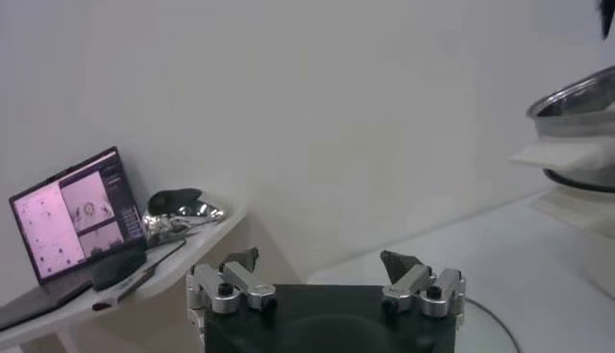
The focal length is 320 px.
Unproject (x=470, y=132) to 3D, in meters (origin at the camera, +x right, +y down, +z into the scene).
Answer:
(0.332, -0.093, 0.648)

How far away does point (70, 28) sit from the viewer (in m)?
0.757

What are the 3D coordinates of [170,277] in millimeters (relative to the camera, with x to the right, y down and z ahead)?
(-195, 140, 442)

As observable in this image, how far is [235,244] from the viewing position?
79.3 centimetres

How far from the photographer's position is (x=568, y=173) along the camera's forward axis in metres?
0.311

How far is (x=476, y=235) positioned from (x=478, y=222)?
0.058m

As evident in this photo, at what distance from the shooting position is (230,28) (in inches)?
27.17

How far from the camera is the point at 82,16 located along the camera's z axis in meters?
0.747

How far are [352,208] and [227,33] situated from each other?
479mm

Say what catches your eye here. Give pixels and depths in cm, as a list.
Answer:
- laptop (72, 212): 83.6 cm

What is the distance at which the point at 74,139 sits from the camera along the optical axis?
819 millimetres

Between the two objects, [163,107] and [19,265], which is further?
[19,265]

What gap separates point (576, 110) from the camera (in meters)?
0.391

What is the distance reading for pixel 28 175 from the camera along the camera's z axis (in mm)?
868

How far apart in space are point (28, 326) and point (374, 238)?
65.0 cm

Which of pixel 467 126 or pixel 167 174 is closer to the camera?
pixel 467 126

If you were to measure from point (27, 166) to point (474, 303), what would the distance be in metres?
1.111

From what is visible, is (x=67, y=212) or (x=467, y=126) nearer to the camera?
(x=467, y=126)
